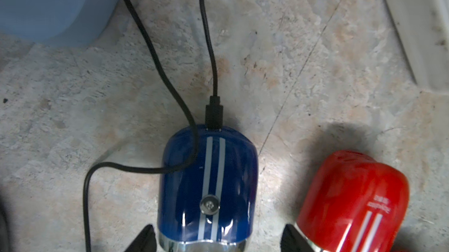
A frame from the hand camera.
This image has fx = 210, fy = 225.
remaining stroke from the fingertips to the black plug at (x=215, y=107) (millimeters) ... 42
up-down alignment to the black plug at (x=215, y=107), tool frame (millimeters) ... 39 up
